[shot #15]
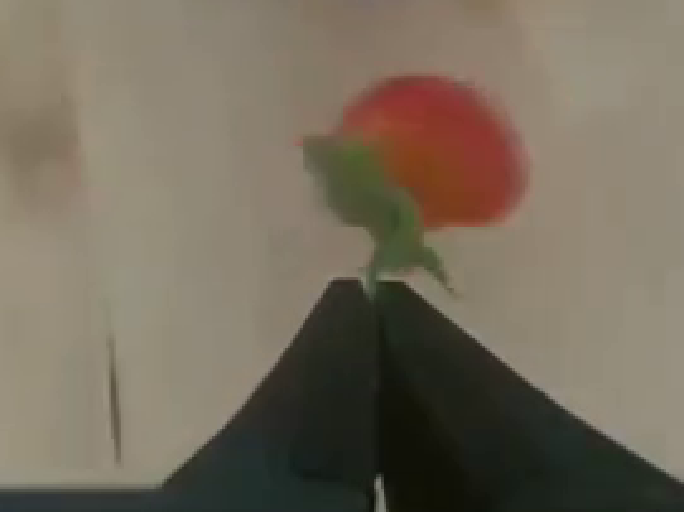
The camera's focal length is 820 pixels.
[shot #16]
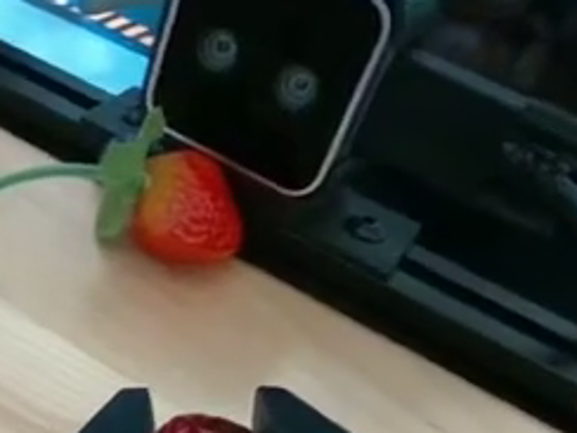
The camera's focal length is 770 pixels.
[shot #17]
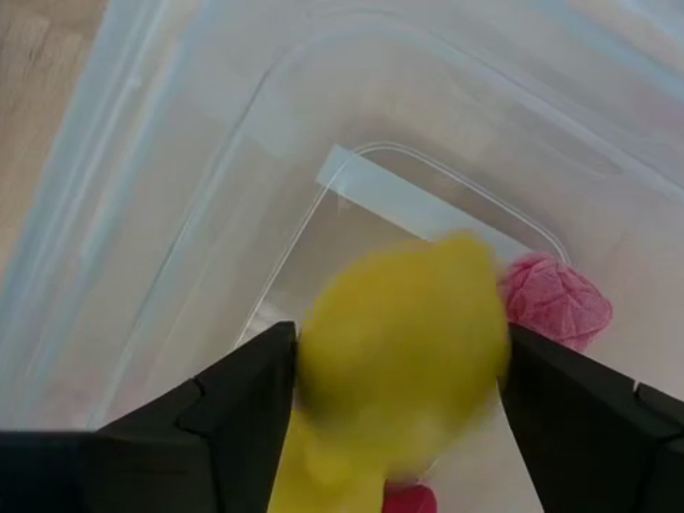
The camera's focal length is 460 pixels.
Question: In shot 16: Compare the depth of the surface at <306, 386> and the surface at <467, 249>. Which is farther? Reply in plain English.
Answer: The surface at <467, 249> is the farther one.

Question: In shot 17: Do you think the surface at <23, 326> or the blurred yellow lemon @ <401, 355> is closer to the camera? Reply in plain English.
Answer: Looks like the blurred yellow lemon @ <401, 355>.

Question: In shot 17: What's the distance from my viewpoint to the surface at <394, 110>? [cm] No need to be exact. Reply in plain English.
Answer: It's about 12 cm away.

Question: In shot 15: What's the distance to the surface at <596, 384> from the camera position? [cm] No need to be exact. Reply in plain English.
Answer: I'd say 21 cm.

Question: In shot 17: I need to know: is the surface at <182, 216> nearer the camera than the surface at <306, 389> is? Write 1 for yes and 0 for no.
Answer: 0

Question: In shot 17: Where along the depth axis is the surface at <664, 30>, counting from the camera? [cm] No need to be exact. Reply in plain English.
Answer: Somewhere near 11 cm.

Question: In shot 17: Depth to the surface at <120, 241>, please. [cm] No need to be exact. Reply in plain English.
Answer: About 13 cm from the camera.

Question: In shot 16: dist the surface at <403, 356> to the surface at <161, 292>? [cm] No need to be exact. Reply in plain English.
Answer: About 5 cm, straight-line.

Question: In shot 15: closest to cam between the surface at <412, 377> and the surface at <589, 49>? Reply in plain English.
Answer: The closer one is the surface at <412, 377>.

